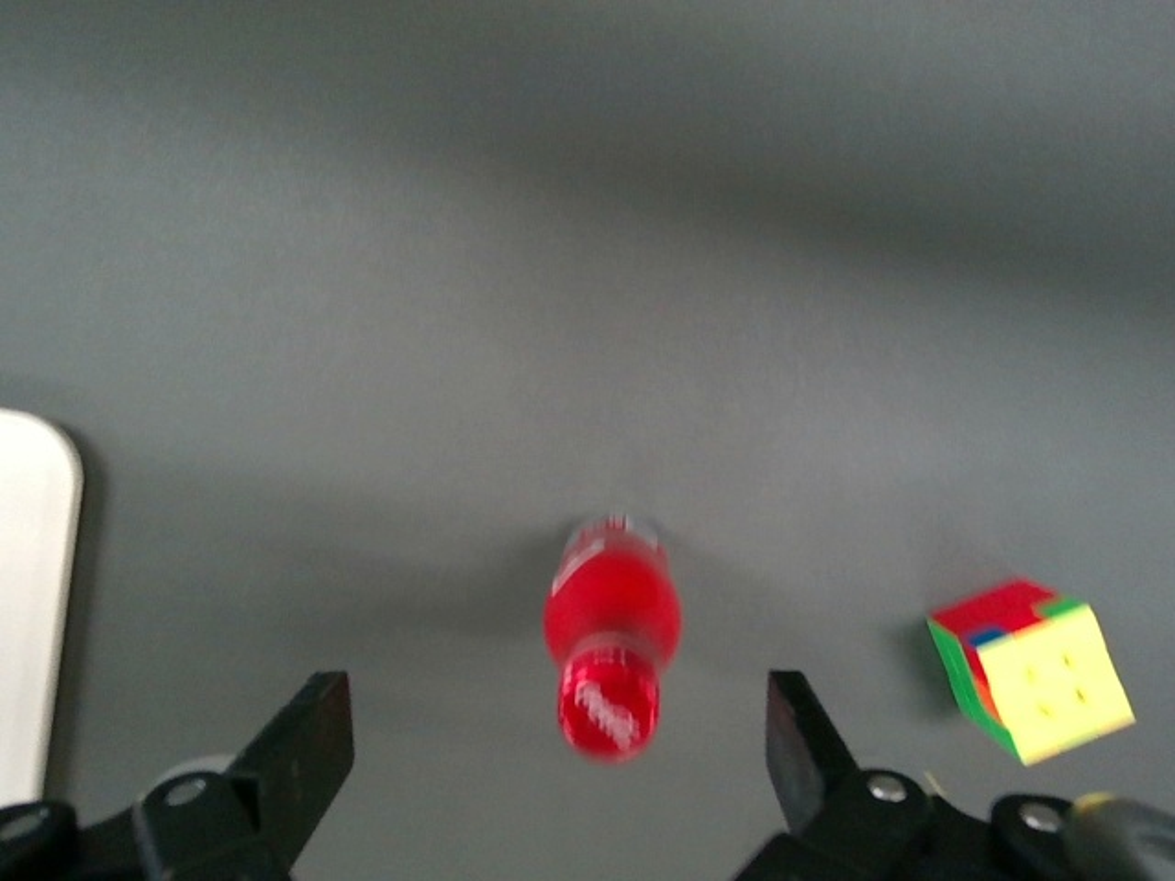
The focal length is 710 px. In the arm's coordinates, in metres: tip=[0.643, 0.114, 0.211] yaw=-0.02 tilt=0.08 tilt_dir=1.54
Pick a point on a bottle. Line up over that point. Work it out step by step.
Bottle: at (615, 646)
Going straight down, the gripper lands at: (572, 561)
Error right in the image ≈ 0.015 m
Error up in the image ≈ -0.012 m
Image right, in the arm's axes = (cos(yaw), sin(yaw)) = (cos(-0.02), sin(-0.02)) = (1.000, -0.020)
Image up, in the arm's axes = (-sin(yaw), cos(yaw)) = (0.020, 1.000)
Move = error right × image right + error up × image up = 0.015 × (1.000, -0.020) + (-0.012) × (0.020, 1.000) = (0.015, -0.012) m
Goal = tip + move = (0.643, 0.114) + (0.015, -0.012) = (0.658, 0.102) m
Distance to move = √(0.015² + (-0.012)²) = 0.019 m
Already lined up (within 0.02 m)? 0.019 < 0.02, so yes
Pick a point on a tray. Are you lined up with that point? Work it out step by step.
Tray: at (32, 615)
Going straight down, the gripper lands at: (572, 561)
Error right in the image ≈ -0.295 m
Error up in the image ≈ -0.046 m
Image right, in the arm's axes = (cos(yaw), sin(yaw)) = (cos(-0.02), sin(-0.02)) = (1.000, -0.020)
Image up, in the arm's axes = (-sin(yaw), cos(yaw)) = (0.020, 1.000)
Move = error right × image right + error up × image up = -0.295 × (1.000, -0.020) + (-0.046) × (0.020, 1.000) = (-0.296, -0.040) m
Goal = tip + move = (0.643, 0.114) + (-0.296, -0.040) = (0.347, 0.074) m
Distance to move = √((-0.296)² + (-0.040)²) = 0.299 m
Lined up (within 0.02 m)? 0.299 ≥ 0.02, so no
